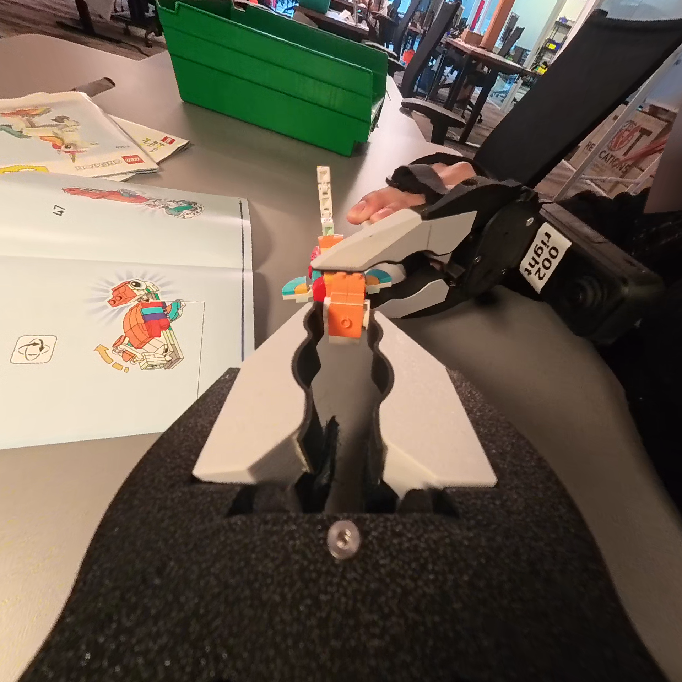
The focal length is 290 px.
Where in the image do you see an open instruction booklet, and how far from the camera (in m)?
[122, 295], 0.178 m

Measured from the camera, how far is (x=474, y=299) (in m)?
0.28

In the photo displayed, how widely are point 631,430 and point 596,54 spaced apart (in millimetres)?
989

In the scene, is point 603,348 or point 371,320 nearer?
point 371,320

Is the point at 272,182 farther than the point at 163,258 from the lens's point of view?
Yes

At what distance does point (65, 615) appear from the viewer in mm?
45

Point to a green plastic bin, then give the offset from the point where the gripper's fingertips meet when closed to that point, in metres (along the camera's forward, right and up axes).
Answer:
(273, 74), offset (0.218, -0.088, 0.331)

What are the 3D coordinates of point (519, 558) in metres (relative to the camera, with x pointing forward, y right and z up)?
(0.048, 0.030, -0.036)

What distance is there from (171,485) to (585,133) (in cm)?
96.8

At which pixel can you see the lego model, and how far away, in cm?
[341,295], 13.6 cm

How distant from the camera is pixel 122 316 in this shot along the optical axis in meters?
0.17

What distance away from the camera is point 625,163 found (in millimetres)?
3234

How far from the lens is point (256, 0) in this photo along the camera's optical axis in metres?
3.62

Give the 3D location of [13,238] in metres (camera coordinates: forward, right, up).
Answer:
(0.184, -0.211, 0.066)

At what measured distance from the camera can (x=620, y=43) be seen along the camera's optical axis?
64.4cm

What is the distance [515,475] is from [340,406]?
12.2 cm

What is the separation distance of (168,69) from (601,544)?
0.81m

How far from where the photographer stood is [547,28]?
4.17m

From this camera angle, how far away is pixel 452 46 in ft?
11.54

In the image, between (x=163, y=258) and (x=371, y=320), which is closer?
(x=371, y=320)
